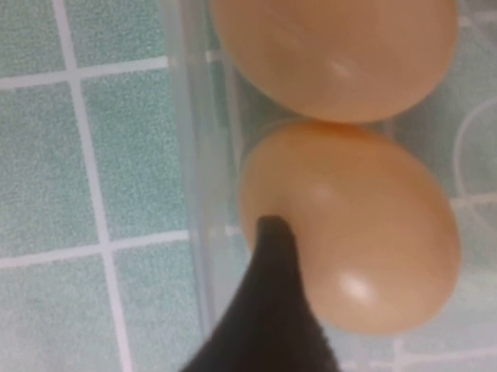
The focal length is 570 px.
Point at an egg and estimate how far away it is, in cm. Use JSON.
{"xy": [333, 9], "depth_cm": 10.8}
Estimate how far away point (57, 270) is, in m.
0.161
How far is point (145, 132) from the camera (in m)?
0.152
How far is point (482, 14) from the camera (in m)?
0.144
